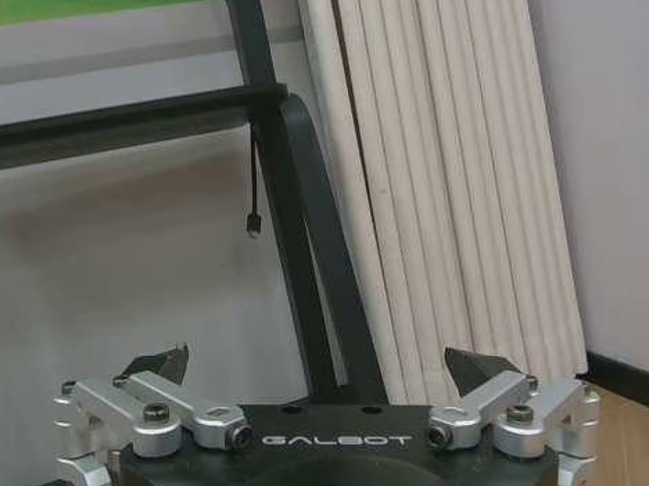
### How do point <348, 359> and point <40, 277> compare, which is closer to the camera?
point <348, 359>

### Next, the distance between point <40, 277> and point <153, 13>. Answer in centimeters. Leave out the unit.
45.3

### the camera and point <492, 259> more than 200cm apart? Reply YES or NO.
NO.

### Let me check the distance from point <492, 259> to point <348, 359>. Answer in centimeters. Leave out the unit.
35.2

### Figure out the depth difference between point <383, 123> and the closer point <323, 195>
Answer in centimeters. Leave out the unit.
13.9

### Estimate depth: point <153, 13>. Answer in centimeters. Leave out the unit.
83.4

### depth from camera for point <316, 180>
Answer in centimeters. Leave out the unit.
68.3

